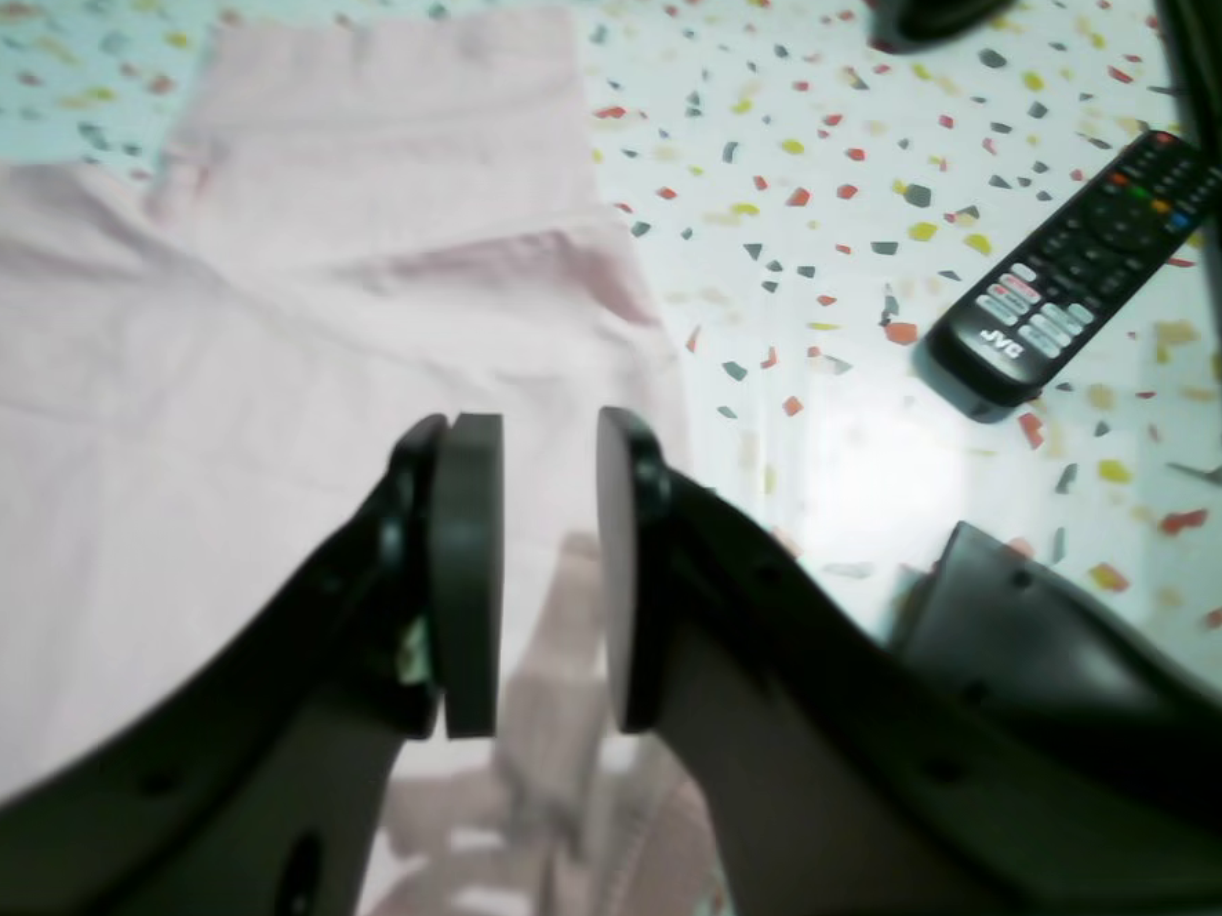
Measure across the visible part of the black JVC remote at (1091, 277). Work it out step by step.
True size ≈ 4.5 cm
Edge pixels: (1040, 226), (1121, 307)
Size in pixels = sqrt((1121 - 1040)^2 + (307 - 226)^2) = 115 px
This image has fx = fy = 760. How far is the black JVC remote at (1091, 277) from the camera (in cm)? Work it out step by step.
Distance = focal length * true size / size in pixels = 760 * 4.5 / 115 = 29.7 cm
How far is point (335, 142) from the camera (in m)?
0.338
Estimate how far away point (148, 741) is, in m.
0.061
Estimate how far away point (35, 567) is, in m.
0.261
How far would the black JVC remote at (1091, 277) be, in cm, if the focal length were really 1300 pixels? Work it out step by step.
Distance = focal length * true size / size in pixels = 1300 * 4.5 / 115 = 50.9 cm
